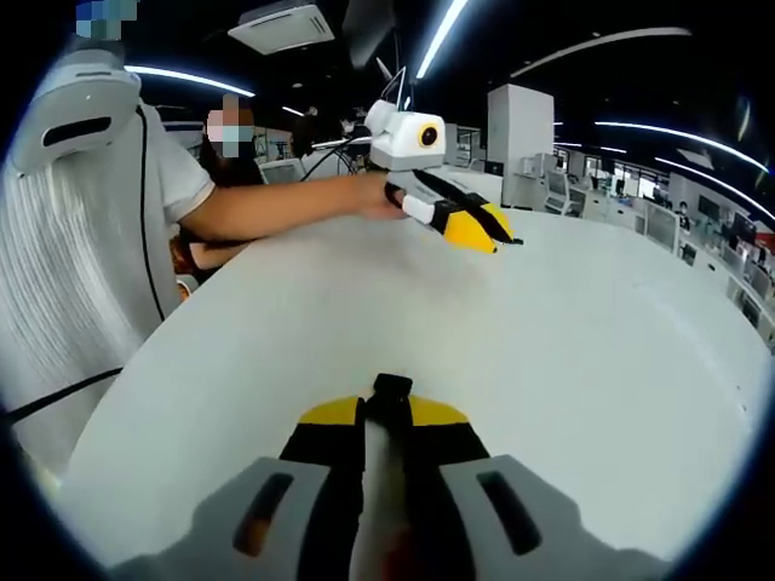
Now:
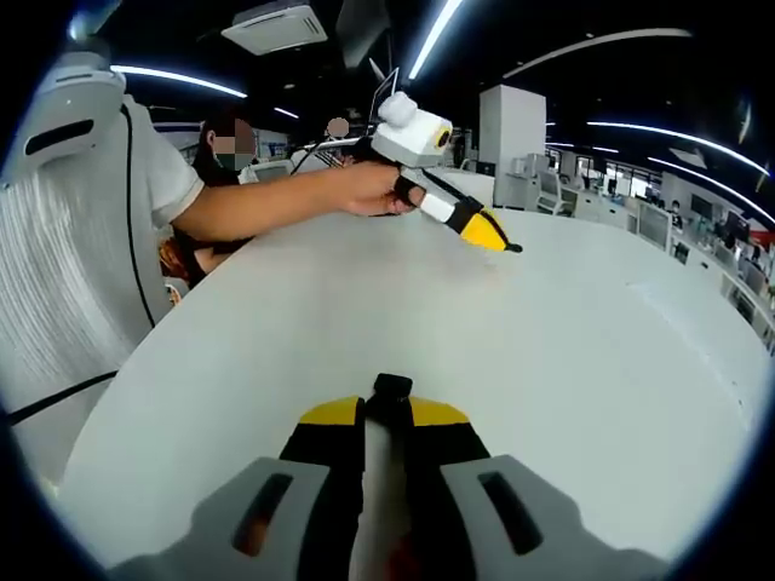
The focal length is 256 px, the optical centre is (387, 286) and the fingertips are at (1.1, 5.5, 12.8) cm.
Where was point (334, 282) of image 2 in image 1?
[337, 283]
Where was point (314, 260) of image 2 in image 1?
[318, 261]
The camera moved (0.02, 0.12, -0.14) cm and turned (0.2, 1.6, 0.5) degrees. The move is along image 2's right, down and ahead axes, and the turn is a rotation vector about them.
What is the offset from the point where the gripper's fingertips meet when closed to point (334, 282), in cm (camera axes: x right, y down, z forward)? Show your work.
In image 1: (337, 283)
Lens distortion: small
Corrected for the turn = (337, 283) rotated by (-0.2, -1.6, -0.5) degrees = (330, 284)
Shift in x = 330 - 334 = -4 px, too small to triangulate
Estimated depth ≈ 26.2 cm
Right of the camera = (x - centre x) · depth / focal length = (334 - 387) · 26.2 / 256 = -5.4 cm
Down from the camera = (y - centre y) · depth / focal length = (282 - 286) · 26.2 / 256 = -0.4 cm
Offset = (right, down, depth) - fingertips = (-5.4, -0.4, 26.2) - (1.1, 5.5, 12.8) = (-6.5, -5.9, 13.4) cm
Would closing now pinch that exact spot? no
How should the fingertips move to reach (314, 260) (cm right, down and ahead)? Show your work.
In image 1: (318, 261)
Lens distortion: small
Corrected for the turn = (318, 261) rotated by (-0.2, -1.6, -0.5) degrees = (310, 262)
Shift in x = 310 - 314 = -4 px, too small to triangulate
Estimated depth ≈ 31.4 cm
Right of the camera ≈ -9.3 cm
Down from the camera ≈ -3.2 cm
Offset = (right, down, depth) - fingertips = (-9.3, -3.2, 31.4) - (1.1, 5.5, 12.8) = (-10.4, -8.7, 18.6) cm
Would closing now pinch that exact spot? no
